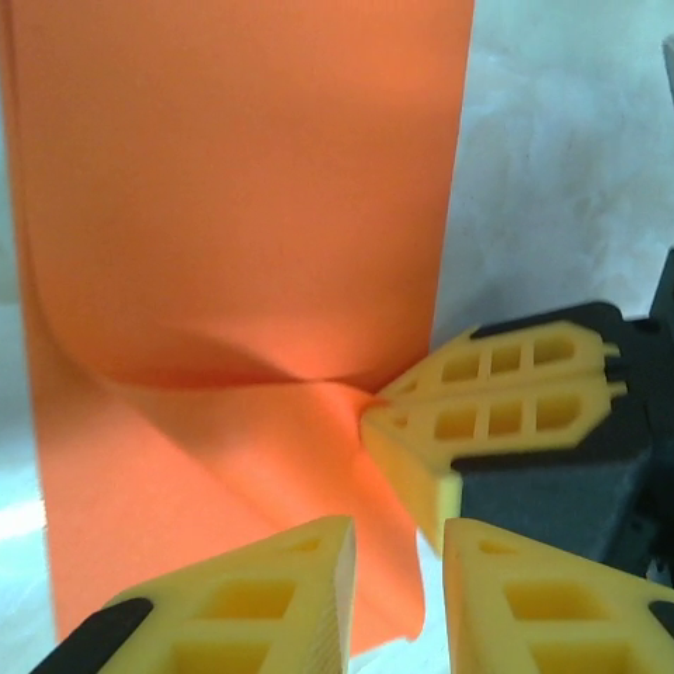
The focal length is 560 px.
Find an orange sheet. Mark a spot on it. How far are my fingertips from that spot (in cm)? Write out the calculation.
Where the fingertips would meet: at (401, 543), depth ≈ 9.4 cm
Orange sheet: at (232, 164), depth ≈ 11.2 cm
Ahead = object depth - fingertip depth = 11.2 - 9.4 = 1.8 cm
Right of the fingertips ≈ -3.4 cm
Down from the fingertips ≈ -7.0 cm
Total distance = sqrt(ahead^2 + right^2 + down^2) = sqrt(1.8^2 + (-3.4)^2 + (-7.0)^2) = 8.0 cm
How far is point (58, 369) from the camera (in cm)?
10.2
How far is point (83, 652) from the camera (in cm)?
5.4
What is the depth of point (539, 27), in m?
0.153
